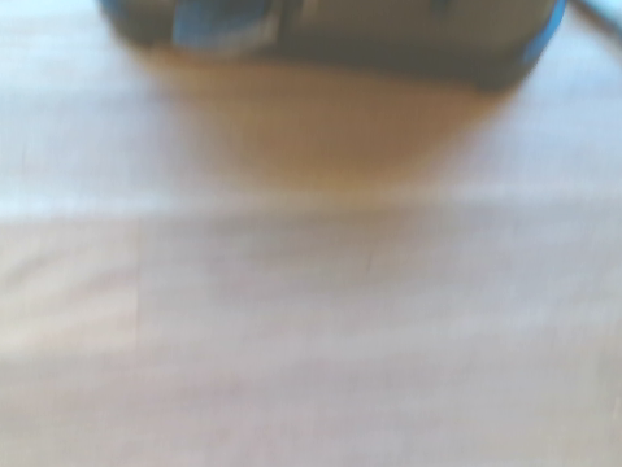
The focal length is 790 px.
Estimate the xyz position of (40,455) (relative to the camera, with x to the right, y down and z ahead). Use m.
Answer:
(-0.098, 0.081, 0.288)

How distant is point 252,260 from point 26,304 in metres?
0.087

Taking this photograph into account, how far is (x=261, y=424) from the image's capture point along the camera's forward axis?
29.3 centimetres

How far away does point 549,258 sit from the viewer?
306 mm

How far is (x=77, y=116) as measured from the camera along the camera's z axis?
31.3 cm

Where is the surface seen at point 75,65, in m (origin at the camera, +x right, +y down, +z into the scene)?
(-0.095, -0.068, 0.317)

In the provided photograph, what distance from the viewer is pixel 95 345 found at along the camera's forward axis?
0.296 m

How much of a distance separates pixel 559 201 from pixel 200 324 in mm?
147

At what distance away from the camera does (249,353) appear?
11.71 inches

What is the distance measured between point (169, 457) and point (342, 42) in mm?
166

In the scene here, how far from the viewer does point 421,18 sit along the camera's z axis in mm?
273

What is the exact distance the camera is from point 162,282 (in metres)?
0.301

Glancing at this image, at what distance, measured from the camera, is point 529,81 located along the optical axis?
1.049 feet

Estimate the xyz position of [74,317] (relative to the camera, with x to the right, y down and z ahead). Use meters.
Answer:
(-0.089, 0.032, 0.297)

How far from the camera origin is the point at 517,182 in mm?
312

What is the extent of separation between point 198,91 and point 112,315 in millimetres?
95

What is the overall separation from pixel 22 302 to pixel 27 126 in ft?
0.231

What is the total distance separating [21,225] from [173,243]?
0.059 meters
